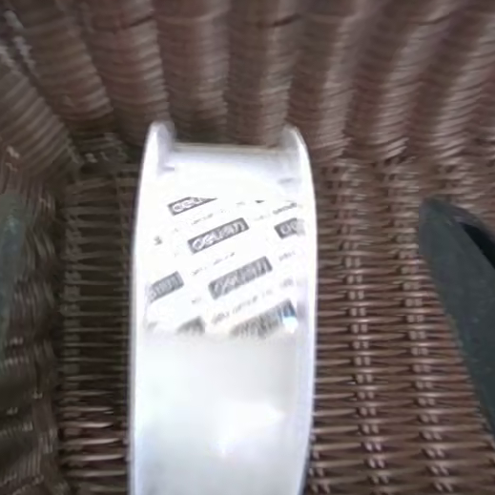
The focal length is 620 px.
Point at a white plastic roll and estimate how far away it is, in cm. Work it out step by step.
Position in the image: (222, 337)
Endpoints: (130, 333), (315, 337)
Size in pixels = sqrt((315 - 130)^2 + (337 - 333)^2) = 185 px
Physical size: about 3.8 cm
Distance = focal length * physical size / size in pixels = 620 * 3.8 / 185 = 12.7 cm
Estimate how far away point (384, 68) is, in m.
0.18
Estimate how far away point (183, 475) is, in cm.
13.3
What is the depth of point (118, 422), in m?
0.23
